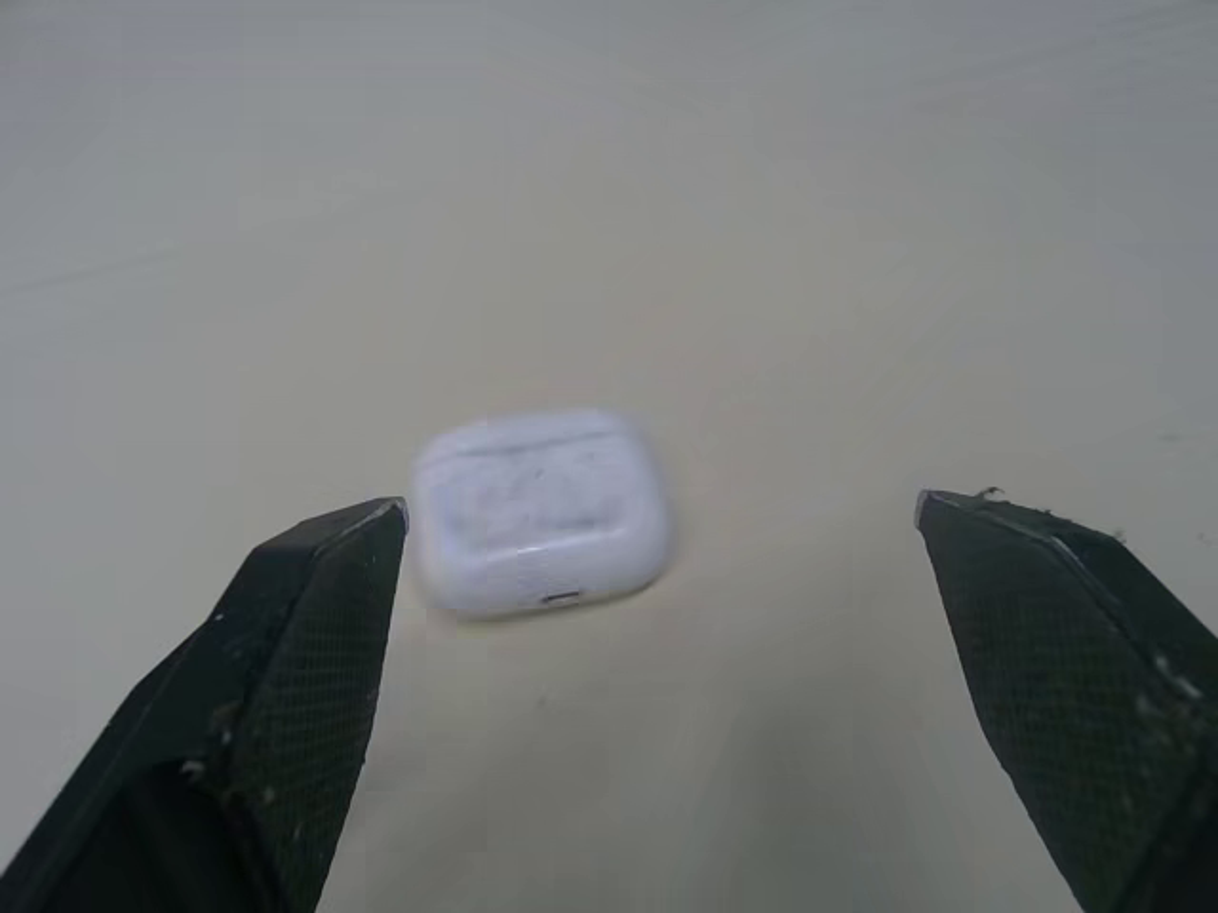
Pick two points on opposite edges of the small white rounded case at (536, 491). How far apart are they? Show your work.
Physical size ≈ 4.2 cm
Opposite edges: (523, 414), (556, 606)
Size in pixels = √((556 - 523)² + (606 - 414)²) = 195 px
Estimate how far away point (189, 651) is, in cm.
6.3
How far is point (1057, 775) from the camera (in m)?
0.071
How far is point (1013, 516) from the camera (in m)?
0.082
